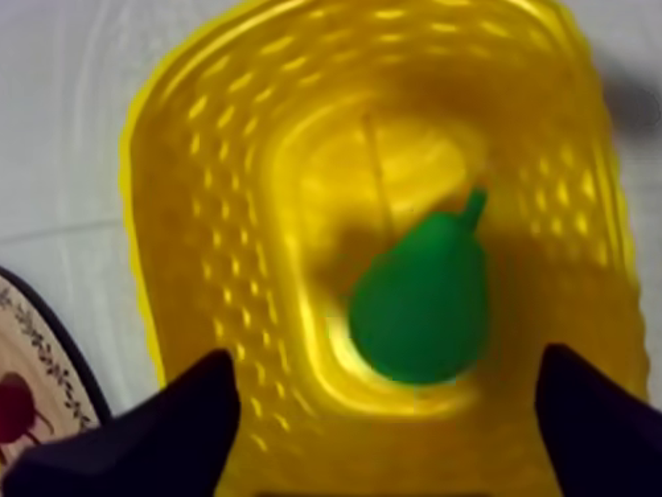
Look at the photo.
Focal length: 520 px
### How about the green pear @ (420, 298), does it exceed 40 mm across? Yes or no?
yes

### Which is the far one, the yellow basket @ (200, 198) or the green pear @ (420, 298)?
The green pear, by depth.

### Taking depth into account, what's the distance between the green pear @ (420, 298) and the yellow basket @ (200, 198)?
Straight line: 11.6 cm.

